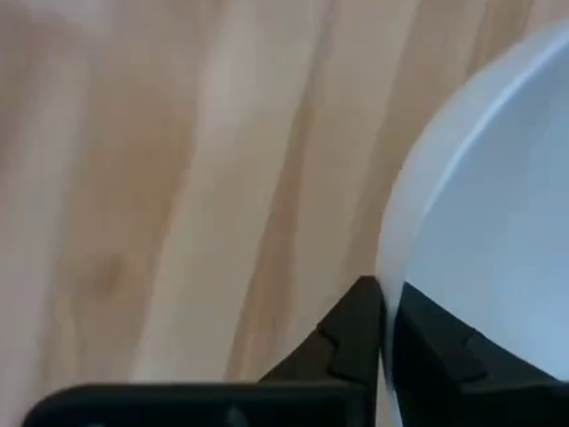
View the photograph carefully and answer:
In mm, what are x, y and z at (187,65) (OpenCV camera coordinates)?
(-45, -70, 212)

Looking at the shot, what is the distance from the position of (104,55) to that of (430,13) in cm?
18.2

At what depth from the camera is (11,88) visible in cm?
19.2

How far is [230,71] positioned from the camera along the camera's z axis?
219 millimetres

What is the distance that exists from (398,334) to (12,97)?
18.8cm

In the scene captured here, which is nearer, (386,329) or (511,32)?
(386,329)

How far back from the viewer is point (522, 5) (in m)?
0.274

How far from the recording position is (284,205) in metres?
0.240

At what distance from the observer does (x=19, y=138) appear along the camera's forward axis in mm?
195

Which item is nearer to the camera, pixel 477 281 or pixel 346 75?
pixel 477 281

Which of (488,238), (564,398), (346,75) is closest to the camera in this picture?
(564,398)

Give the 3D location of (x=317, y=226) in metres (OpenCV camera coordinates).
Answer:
(0.020, 0.008, 0.249)

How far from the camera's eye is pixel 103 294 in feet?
0.715

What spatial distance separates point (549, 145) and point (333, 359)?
0.303 ft

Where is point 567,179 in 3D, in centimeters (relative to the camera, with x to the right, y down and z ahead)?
(8.4, -1.0, 11.7)

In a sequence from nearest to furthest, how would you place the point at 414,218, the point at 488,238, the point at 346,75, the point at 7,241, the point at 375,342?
the point at 375,342, the point at 414,218, the point at 488,238, the point at 7,241, the point at 346,75

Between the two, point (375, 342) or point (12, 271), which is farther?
point (12, 271)

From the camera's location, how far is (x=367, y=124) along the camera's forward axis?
0.249 m

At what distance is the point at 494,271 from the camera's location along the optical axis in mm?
124

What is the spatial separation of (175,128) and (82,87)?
0.041m

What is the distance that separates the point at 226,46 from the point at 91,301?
140 millimetres

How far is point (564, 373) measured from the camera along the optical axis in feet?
0.438

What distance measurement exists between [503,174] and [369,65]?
0.494ft
